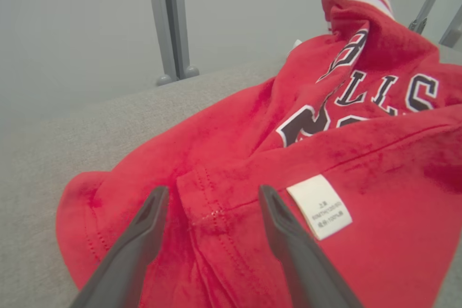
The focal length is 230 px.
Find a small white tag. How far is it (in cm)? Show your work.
Pixel: (316, 198)
Opposite edges: (305, 180), (336, 231)
Size in pixels = √((336 − 305)² + (231 − 180)²) = 60 px
True size ≈ 3.1 cm
Depth = focal length × true size ÷ size in pixels = 230 × 3.1 ÷ 60 = 11.9 cm
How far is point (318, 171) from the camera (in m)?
0.14
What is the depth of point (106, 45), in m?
0.45
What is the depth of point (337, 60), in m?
0.20
